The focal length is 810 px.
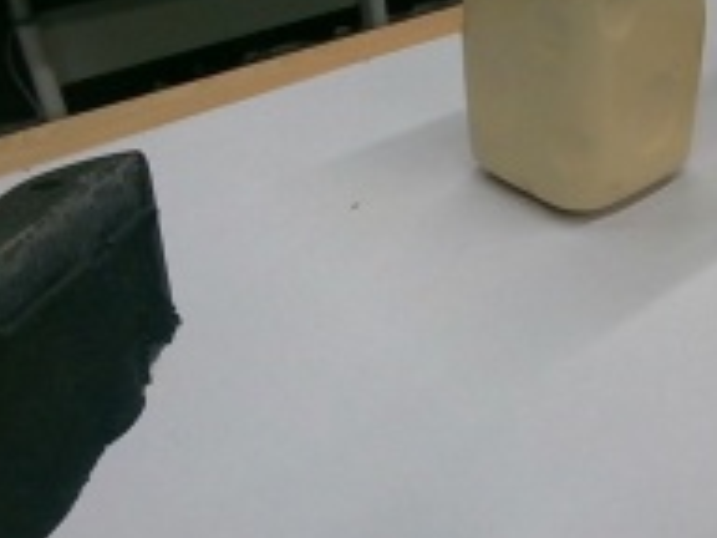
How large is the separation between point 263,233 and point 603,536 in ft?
0.649

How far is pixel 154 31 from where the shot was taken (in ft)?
5.811

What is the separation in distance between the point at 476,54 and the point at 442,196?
67 millimetres

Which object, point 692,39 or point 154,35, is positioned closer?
point 692,39

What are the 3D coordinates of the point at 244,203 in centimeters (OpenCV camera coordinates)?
(-5.0, -3.0, 38.0)

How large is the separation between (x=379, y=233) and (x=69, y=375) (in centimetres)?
27.0

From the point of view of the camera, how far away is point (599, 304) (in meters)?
0.288

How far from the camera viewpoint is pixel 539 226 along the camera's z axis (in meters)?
0.335

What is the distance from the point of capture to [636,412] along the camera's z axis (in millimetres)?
242

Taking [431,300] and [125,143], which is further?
[125,143]

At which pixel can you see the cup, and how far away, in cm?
(584, 50), 28.5 cm

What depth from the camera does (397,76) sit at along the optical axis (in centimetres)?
49.2

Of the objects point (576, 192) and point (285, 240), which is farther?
point (285, 240)

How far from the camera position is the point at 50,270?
0.078 m

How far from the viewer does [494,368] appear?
0.268 meters

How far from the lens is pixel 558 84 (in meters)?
0.299

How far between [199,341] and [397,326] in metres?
0.069

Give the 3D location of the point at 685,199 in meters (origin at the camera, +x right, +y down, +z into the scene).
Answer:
(0.143, -0.030, 0.337)
